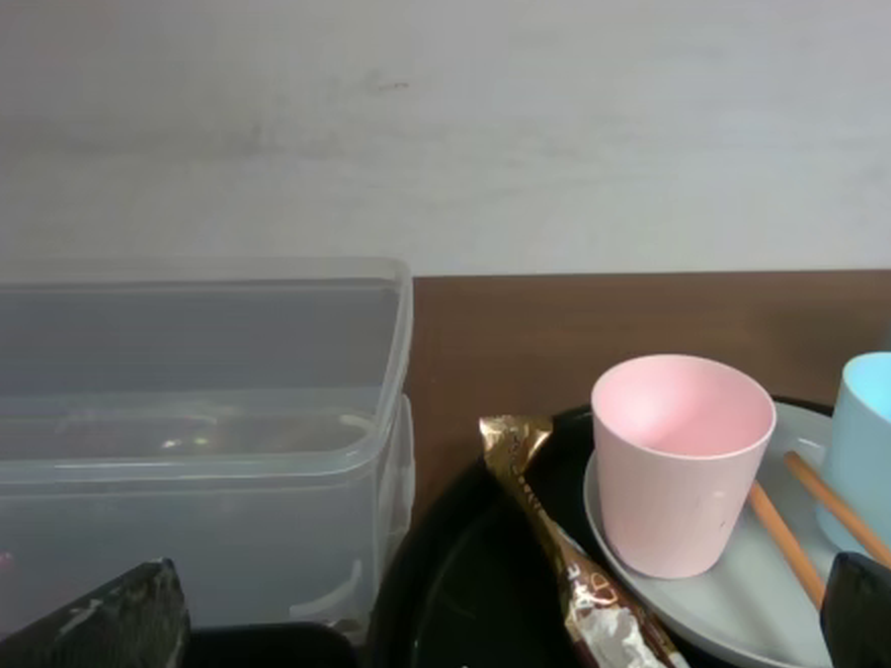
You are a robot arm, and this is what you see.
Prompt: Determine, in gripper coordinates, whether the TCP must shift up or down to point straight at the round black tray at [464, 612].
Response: Down

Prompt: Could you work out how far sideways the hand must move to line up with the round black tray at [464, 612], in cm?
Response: Left: 2.0 cm

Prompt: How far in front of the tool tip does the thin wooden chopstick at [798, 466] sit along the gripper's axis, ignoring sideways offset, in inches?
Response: 7.9 in

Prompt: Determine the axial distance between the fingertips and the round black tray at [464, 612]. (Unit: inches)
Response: 5.6 in

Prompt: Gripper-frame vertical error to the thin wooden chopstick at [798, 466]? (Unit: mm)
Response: Down: 120 mm

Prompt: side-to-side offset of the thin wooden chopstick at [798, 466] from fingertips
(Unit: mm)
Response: Right: 144 mm

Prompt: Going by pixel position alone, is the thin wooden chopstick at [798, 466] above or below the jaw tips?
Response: Above

